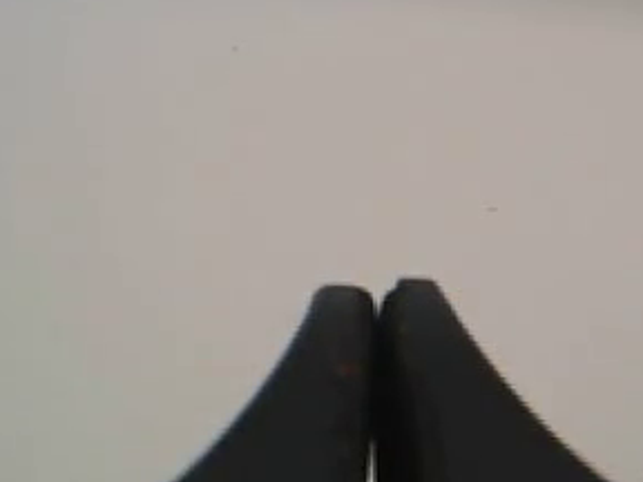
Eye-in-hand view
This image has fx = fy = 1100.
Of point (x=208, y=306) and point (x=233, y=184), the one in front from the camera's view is point (x=208, y=306).
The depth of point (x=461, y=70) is 57.5 centimetres.
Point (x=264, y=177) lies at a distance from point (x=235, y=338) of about 10.4 centimetres.
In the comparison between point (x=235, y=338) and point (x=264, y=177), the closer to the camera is point (x=235, y=338).
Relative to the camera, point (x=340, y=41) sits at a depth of 59.7 centimetres.
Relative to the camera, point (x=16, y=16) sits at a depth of 61.3 centimetres.
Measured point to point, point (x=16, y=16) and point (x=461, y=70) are 25.0 centimetres apart.
